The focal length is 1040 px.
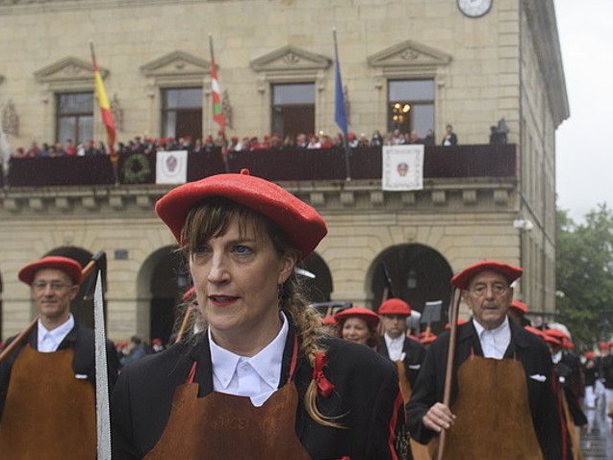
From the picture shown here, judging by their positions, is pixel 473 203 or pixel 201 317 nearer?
pixel 201 317

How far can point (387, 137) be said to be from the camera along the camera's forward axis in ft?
91.5

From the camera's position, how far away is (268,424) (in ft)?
8.29

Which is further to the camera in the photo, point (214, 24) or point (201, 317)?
point (214, 24)

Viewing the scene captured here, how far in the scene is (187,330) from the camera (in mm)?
3407

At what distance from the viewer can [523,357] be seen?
553cm

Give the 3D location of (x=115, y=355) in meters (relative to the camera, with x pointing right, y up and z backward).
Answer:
(-1.18, -0.79, -6.66)

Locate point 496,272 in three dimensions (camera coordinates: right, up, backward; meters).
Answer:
(1.05, -0.24, -5.71)

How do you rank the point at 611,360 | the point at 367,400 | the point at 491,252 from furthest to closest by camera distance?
the point at 491,252 > the point at 611,360 > the point at 367,400

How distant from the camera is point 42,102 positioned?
32.0m

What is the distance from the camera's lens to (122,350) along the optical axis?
91.6 ft

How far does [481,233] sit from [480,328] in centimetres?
2171

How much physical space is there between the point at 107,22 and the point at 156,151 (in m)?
4.75

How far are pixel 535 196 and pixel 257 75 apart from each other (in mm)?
12313

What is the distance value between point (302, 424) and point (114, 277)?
28060 mm

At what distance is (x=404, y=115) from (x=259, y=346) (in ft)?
86.7

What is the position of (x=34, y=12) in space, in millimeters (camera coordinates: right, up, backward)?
(-8027, 6472, -32099)

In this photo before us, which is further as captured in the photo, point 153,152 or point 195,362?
point 153,152

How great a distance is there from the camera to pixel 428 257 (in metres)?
32.0

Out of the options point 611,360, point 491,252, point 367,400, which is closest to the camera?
point 367,400

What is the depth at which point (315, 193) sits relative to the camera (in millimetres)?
28238

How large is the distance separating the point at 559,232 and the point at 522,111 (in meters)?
48.7

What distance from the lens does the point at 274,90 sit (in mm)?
30067
